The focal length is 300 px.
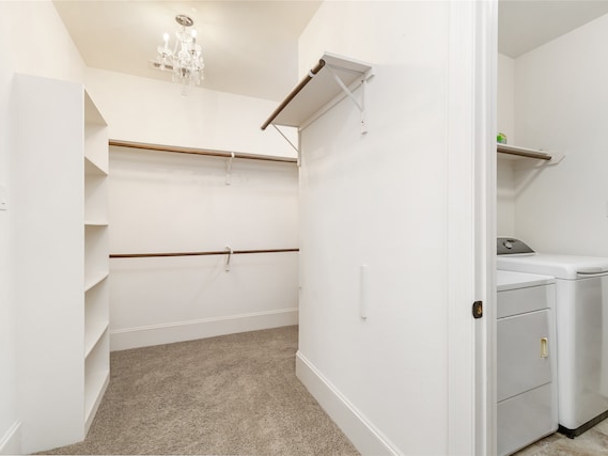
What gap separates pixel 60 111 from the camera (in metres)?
1.61

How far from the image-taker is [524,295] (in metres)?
1.39

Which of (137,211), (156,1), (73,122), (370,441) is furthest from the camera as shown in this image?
(137,211)

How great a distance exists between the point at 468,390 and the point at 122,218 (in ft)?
9.77

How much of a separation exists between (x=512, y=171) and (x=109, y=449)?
3.26 meters

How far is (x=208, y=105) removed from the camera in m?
3.10

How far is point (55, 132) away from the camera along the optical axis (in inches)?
62.9

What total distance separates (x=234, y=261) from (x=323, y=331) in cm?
160

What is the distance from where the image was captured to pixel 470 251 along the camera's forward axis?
0.93 meters

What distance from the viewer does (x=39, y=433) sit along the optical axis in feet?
5.07

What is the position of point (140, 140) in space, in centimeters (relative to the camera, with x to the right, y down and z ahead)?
(-153, -82, 288)

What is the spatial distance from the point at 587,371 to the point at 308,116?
2.19 metres

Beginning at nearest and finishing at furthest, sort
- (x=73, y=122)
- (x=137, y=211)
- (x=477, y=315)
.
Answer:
(x=477, y=315), (x=73, y=122), (x=137, y=211)

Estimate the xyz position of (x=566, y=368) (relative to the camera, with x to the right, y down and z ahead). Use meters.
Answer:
(1.36, 0.73, 1.47)

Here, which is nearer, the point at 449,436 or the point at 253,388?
the point at 449,436

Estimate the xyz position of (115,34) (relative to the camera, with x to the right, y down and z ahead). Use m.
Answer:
(-1.39, -1.44, 2.29)

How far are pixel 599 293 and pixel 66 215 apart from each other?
2930 millimetres

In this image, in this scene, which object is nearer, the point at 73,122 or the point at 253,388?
the point at 73,122

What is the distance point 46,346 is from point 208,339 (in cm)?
157

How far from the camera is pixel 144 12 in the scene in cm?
205

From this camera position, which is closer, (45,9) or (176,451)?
(176,451)

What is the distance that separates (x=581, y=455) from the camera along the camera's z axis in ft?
4.53

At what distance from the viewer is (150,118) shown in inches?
115
